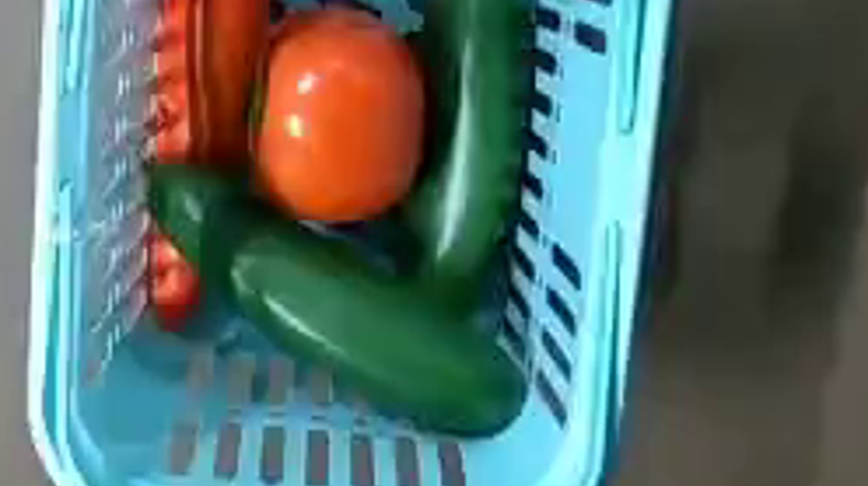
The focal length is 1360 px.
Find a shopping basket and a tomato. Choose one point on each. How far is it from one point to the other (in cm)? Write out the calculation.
Shopping basket: pixel (96, 484), depth ~ 46.4 cm
Tomato: pixel (341, 117), depth ~ 51.3 cm
Offset in the image plane ~ 15.2 cm
Depth offset = 51.3 - 46.4 = 4.9 cm
Distance = sqrt(offset in the image plane**2 + depth offset**2) = sqrt(15.2**2 + 4.9**2) = 16.0 cm
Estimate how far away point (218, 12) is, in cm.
54.5
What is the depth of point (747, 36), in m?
0.58
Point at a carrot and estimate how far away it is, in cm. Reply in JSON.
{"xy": [201, 71], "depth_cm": 54.8}
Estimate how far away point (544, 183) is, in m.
0.53
